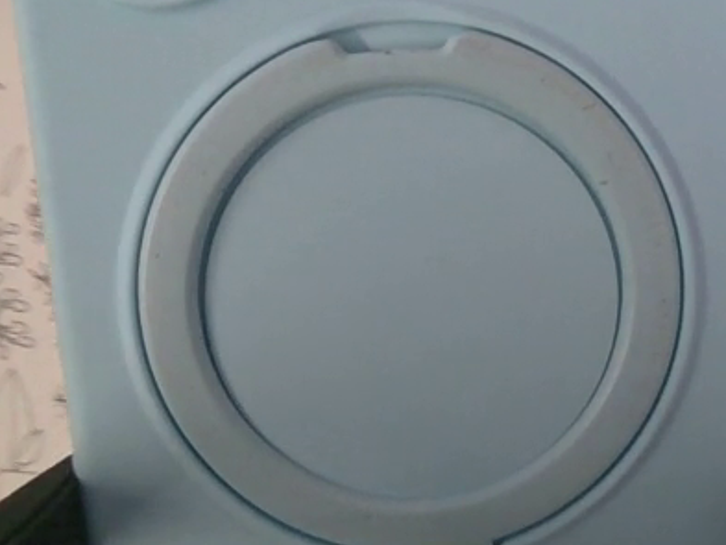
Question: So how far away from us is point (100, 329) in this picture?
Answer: Maybe 8.3 centimeters.

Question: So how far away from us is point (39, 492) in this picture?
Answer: Maybe 8.6 centimeters.

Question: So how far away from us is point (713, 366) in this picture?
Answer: Maybe 8.0 centimeters.

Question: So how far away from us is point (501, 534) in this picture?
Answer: Maybe 8.3 centimeters.

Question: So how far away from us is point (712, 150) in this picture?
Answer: Maybe 7.6 centimeters.

